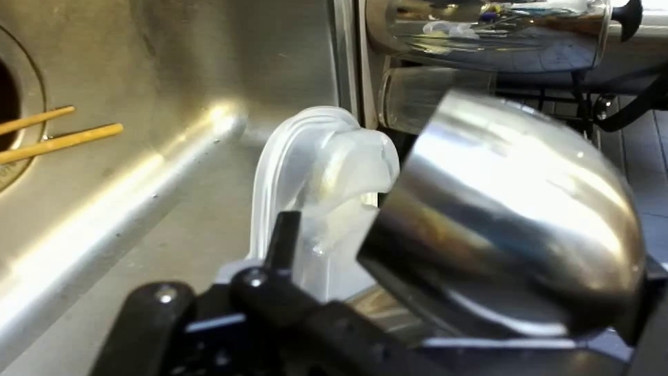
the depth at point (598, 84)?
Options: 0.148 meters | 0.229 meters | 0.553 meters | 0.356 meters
0.553 meters

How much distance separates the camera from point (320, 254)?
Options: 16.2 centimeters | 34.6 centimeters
34.6 centimeters

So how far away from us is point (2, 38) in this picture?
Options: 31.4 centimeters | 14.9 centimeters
31.4 centimeters

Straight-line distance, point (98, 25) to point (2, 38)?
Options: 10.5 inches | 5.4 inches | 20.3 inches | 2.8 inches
2.8 inches

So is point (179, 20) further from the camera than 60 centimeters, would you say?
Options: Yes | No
No

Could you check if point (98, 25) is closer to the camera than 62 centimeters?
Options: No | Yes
Yes

